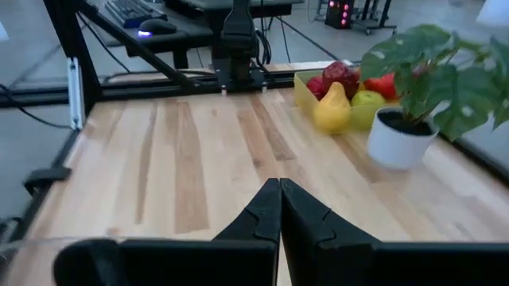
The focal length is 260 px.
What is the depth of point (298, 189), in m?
0.091
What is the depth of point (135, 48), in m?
0.567
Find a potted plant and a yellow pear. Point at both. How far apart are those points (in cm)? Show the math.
Potted plant: pixel (453, 94), depth: about 31.9 cm
Yellow pear: pixel (331, 111), depth: about 50.5 cm
Gap across the image: about 9.8 cm
Depth gap = 50.5 - 31.9 = 18.6 cm
Distance = sqrt(gap across the image^2 + depth gap^2) = sqrt(9.8^2 + 18.6^2) = 21.0 cm
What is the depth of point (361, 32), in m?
4.420
